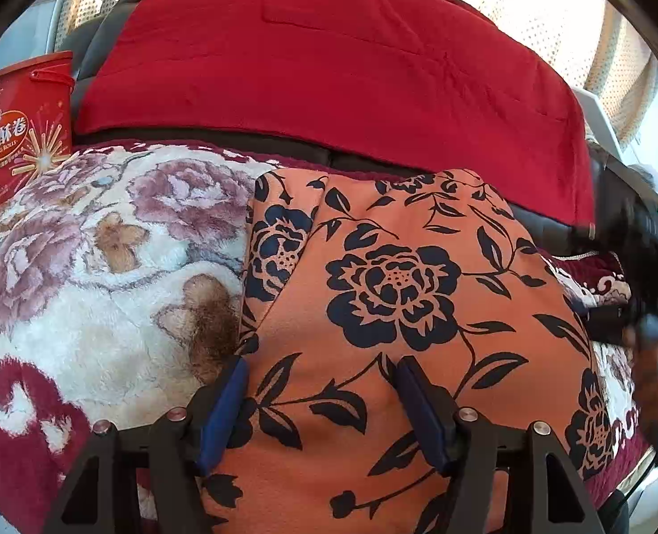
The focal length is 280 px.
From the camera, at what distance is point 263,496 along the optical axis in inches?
2.69

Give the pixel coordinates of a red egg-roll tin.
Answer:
(14, 131)

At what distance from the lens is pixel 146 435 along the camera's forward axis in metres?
0.058

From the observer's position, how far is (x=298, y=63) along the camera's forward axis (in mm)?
355

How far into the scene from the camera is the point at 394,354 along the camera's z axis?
11.1cm

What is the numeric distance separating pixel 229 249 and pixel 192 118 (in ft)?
1.088

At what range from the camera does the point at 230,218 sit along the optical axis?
0.247m

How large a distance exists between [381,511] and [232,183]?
1.035ft

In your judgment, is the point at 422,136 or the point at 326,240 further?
the point at 422,136

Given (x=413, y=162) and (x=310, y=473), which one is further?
(x=413, y=162)

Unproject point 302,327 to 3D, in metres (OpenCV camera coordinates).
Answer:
(-0.011, 0.026, 0.117)

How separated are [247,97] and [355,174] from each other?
223 mm

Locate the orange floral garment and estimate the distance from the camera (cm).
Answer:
(388,296), 12.7 cm

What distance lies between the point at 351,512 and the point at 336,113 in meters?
0.478

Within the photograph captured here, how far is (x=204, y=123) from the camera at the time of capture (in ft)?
1.291

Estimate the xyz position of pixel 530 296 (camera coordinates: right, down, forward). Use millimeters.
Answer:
(114, 14, 124)

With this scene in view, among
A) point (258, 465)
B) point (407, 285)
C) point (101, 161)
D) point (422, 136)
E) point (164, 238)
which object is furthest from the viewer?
point (422, 136)

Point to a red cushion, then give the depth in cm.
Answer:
(321, 64), 36.0 cm

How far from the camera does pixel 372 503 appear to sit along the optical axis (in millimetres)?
69

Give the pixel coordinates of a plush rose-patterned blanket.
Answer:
[75,259]

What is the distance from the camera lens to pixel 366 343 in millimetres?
113
